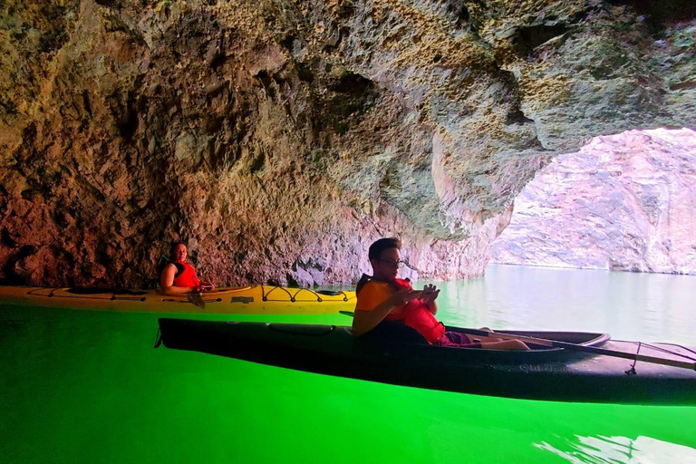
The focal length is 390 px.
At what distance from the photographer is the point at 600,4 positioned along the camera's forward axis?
367cm

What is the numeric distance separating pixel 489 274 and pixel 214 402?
1840 centimetres

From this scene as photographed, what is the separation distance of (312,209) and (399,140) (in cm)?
227

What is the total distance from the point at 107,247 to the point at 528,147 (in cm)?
782

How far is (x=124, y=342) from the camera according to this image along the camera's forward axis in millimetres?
3824

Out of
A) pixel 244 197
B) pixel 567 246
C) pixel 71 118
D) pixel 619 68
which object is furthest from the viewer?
pixel 567 246

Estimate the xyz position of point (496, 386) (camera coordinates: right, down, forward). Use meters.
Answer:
(0.88, 0.92, 2.29)

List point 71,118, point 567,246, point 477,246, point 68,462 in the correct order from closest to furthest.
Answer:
point 68,462 < point 71,118 < point 477,246 < point 567,246

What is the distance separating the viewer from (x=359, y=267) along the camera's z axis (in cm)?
892

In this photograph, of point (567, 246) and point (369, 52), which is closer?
point (369, 52)

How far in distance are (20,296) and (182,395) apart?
3840mm

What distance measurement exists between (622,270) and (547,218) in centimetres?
647

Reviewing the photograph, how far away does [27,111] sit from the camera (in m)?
5.53

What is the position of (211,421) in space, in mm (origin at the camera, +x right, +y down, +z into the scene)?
(-769, 1070, 2172)

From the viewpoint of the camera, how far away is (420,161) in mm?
7211

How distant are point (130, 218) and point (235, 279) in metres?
2.09

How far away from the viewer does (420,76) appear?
18.2 feet

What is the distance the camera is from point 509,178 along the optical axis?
32.1ft

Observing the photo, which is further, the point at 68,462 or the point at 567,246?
the point at 567,246

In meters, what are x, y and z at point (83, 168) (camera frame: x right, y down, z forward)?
(-4.18, -1.01, 6.10)

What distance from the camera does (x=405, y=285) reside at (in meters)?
2.35

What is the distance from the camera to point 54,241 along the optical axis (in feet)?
20.7

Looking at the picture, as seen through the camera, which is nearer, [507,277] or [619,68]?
[619,68]
